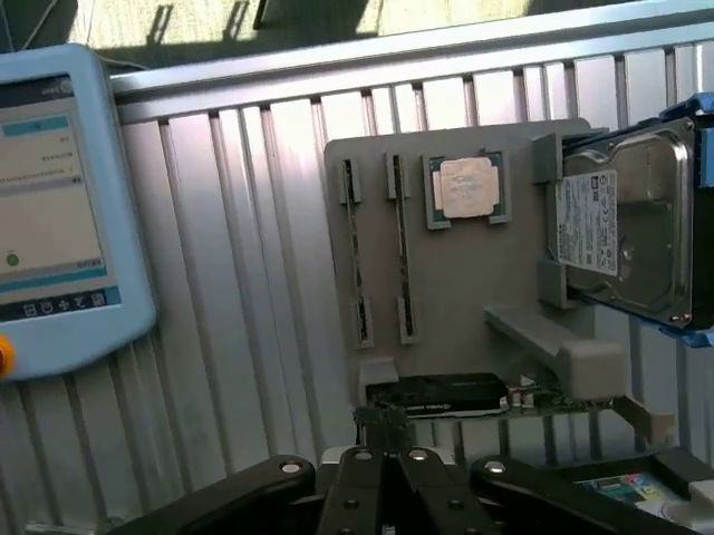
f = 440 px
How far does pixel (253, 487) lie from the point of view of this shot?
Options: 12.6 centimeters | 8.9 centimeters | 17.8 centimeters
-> 8.9 centimeters
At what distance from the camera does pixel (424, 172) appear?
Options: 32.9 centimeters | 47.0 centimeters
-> 32.9 centimeters
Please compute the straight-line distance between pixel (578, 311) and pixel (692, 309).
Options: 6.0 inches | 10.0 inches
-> 6.0 inches
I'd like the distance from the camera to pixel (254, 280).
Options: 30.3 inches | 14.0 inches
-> 14.0 inches
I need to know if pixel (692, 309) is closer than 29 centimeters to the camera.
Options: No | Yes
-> Yes
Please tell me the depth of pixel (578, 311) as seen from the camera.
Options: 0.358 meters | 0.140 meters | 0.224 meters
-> 0.358 meters
